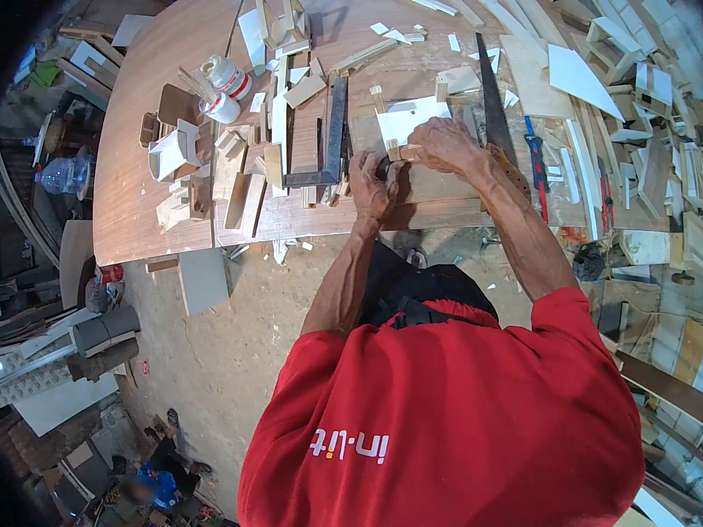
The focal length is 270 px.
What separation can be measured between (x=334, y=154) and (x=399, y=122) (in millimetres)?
140

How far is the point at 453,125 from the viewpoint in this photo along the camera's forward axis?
1.102ft

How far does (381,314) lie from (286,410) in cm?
22.1

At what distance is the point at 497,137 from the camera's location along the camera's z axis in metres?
0.428

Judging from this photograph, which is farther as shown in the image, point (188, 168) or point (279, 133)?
point (188, 168)

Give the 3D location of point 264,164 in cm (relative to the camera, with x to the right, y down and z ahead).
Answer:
(-18.8, -21.0, 52.7)

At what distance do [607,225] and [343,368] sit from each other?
63.1 cm

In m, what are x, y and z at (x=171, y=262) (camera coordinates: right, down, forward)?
(-0.918, -0.012, 1.157)

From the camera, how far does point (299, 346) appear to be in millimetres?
338

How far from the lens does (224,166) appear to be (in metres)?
0.560

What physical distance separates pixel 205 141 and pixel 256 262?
917 millimetres

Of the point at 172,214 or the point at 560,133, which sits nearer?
the point at 560,133

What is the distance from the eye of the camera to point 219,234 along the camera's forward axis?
593mm

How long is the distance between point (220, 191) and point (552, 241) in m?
0.642

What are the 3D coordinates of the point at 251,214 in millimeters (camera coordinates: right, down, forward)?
(-220, -108, 556)

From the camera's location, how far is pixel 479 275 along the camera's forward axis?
1.196 m

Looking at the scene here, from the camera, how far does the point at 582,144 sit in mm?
381

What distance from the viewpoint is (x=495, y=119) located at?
1.391 ft

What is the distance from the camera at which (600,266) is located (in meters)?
0.993

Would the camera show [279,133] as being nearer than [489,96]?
No

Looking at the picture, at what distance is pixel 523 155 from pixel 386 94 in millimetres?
305
